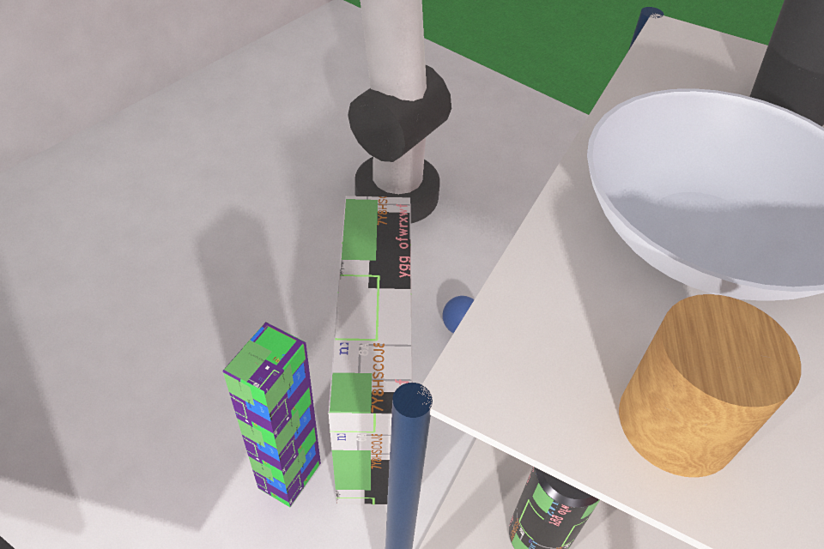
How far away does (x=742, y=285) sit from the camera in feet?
1.032

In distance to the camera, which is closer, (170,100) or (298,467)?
(298,467)

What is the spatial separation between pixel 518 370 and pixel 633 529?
1.164ft

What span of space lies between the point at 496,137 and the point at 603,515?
54.5cm

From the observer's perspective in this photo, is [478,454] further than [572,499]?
Yes

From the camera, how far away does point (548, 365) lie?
0.336 meters

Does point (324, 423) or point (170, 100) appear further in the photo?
point (170, 100)

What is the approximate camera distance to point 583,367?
33.6cm

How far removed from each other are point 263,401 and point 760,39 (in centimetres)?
292.4

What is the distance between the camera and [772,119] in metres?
0.411

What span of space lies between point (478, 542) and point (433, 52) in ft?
2.569

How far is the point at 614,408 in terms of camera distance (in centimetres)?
32.2

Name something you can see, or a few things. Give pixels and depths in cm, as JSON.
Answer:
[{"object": "cylinder", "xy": [707, 384], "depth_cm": 26.0}, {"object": "bowl", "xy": [715, 190], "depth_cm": 42.0}]

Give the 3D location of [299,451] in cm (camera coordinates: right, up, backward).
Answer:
(-9.4, -14.8, -56.8)

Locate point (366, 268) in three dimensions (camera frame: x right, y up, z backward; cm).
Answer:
(-3.9, 0.5, -57.5)

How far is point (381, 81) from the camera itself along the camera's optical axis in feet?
2.364

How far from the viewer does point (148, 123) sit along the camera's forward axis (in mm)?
950

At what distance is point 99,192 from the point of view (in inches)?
33.73
